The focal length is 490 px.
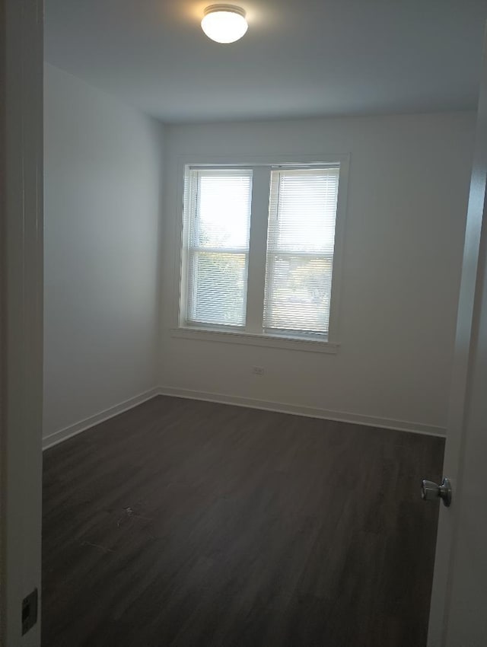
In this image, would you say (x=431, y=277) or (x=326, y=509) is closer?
(x=326, y=509)

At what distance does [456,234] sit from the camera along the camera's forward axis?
4.32 metres

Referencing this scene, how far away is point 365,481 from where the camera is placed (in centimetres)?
352

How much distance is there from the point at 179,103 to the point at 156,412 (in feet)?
9.45

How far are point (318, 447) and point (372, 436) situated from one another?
635 mm

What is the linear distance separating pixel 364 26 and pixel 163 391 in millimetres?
3980

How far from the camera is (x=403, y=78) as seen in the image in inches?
136

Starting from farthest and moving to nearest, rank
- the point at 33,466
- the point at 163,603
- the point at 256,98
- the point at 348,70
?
the point at 256,98
the point at 348,70
the point at 163,603
the point at 33,466

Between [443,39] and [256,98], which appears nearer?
[443,39]

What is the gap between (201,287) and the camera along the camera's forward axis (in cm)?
532

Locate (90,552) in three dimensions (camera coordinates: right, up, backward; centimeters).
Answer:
(-78, -117, -250)

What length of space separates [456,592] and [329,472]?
269 centimetres

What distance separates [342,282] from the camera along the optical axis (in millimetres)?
4707

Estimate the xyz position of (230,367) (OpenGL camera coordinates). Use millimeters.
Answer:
(-142, -467, -5203)

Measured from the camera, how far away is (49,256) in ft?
12.1

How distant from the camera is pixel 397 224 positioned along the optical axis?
448cm

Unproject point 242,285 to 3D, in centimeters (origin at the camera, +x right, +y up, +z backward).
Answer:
(-1, 40, -516)

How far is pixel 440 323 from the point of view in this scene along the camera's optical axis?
14.6 ft

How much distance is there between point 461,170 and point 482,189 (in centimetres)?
361

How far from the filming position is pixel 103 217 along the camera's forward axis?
167 inches

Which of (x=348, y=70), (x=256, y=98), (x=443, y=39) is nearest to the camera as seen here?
(x=443, y=39)

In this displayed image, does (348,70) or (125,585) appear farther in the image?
(348,70)

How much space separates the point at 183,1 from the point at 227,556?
2.90 metres
